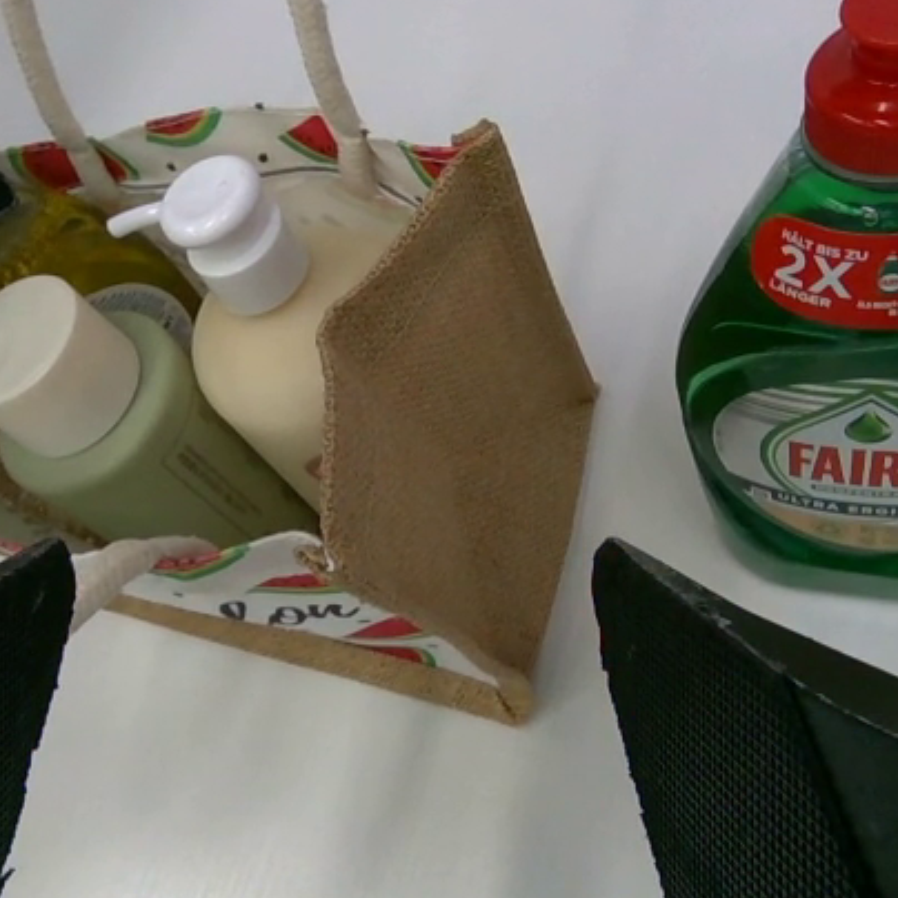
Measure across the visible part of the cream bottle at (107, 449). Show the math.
Real size ≈ 6.0 cm
Endpoints: (45, 499), (195, 380)
Apparent size = √((195 - 45)² + (499 - 380)²) = 191 px
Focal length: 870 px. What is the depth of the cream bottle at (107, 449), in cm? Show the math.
Depth = focal length × real size / apparent size = 870 × 6.0 / 191 = 27.3 cm
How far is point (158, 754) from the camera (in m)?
0.348
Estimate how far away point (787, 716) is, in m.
0.084
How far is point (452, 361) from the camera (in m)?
0.263
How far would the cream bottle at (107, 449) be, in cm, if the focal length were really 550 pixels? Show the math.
Depth = focal length × real size / apparent size = 550 × 6.0 / 191 = 17.3 cm
